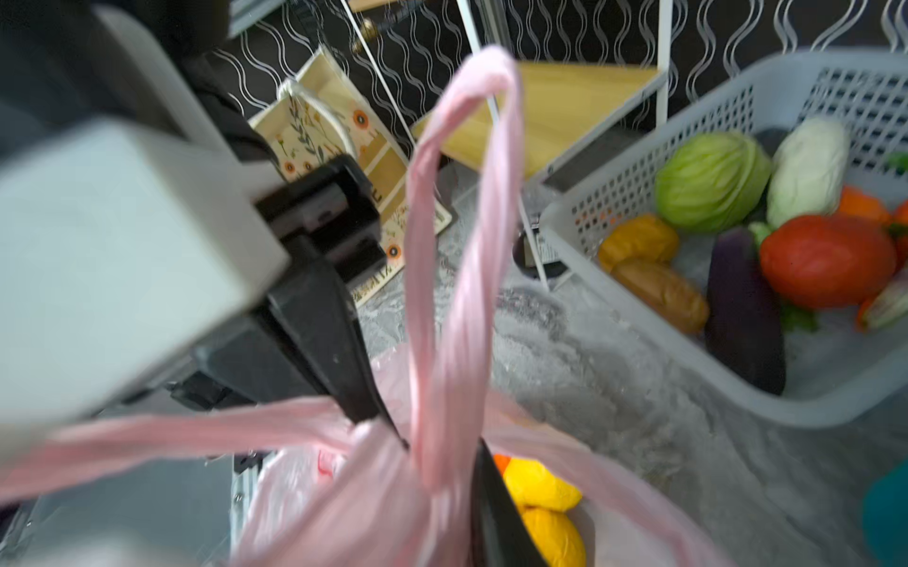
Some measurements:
Scanning the image like a line of Arabic text, which would you come to first, the yellow toy fruit near (534, 487) or the red fruit near (805, 258)? -> the red fruit
If pixels are streamed from the bottom row upward, does the yellow toy fruit near (534, 487) arrive after the red fruit near (805, 258)? -> no
Would the yellow toy fruit near (534, 487) have to move leftward in the image to sit directly above or below the red fruit near (805, 258)? -> no
